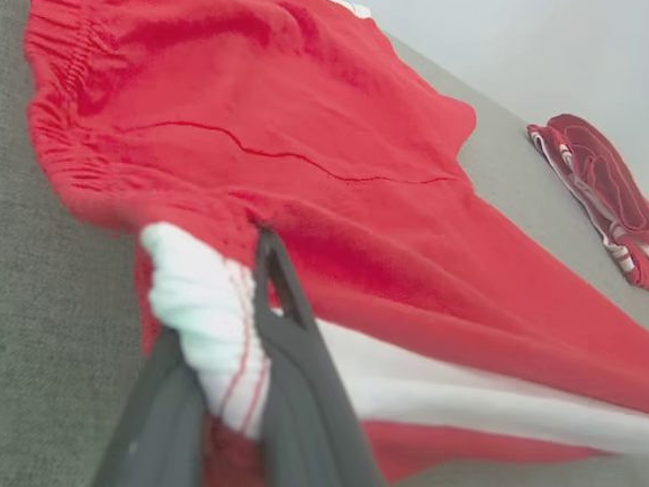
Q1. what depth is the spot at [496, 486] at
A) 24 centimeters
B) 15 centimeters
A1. A)

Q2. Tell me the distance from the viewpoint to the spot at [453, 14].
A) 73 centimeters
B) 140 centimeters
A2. A)

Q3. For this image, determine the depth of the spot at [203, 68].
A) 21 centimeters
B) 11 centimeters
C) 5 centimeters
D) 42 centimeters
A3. A)

